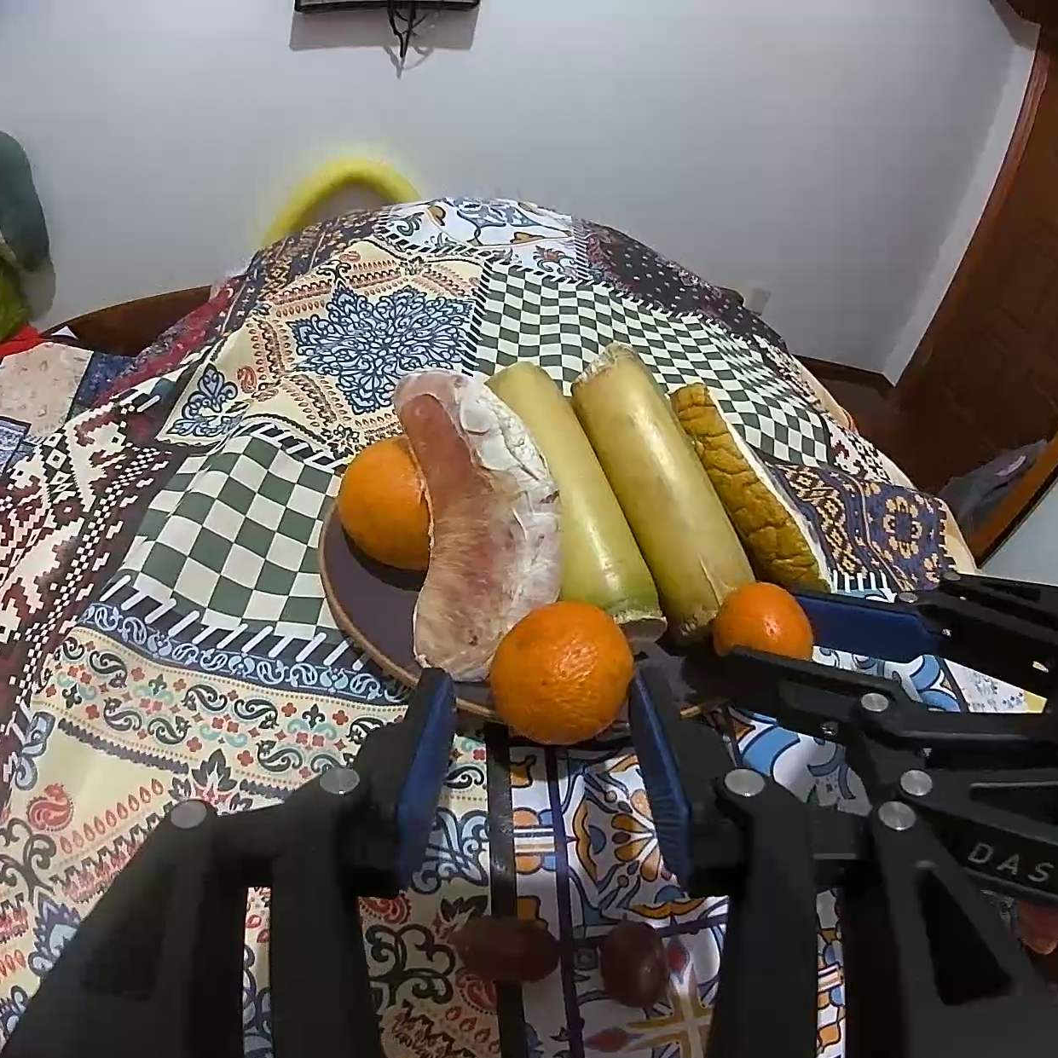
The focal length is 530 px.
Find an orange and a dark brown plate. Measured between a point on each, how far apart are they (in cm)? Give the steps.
Orange: pixel (560, 675), depth ≈ 12.4 cm
Dark brown plate: pixel (371, 598), depth ≈ 17.5 cm
Gap across the image ≈ 6.5 cm
Depth gap = 17.5 − 12.4 = 5.1 cm
Distance = √(gap across the image² + depth gap²) = √(6.5² + 5.1²) = 8.3 cm
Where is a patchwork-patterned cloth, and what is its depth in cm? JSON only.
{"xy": [115, 640], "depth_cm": 12.8}
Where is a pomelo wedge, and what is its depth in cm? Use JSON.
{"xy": [494, 494], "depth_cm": 15.0}
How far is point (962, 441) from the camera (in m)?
1.501
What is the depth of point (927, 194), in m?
1.165
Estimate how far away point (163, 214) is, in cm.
81.1
